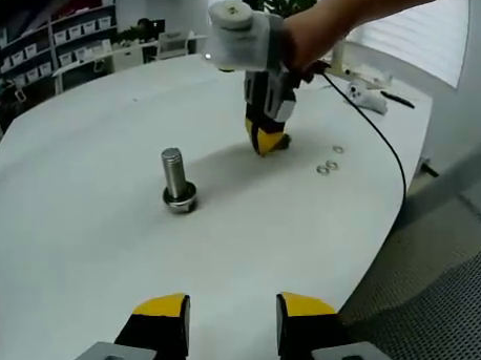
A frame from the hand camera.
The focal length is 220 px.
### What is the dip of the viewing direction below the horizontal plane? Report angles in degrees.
41

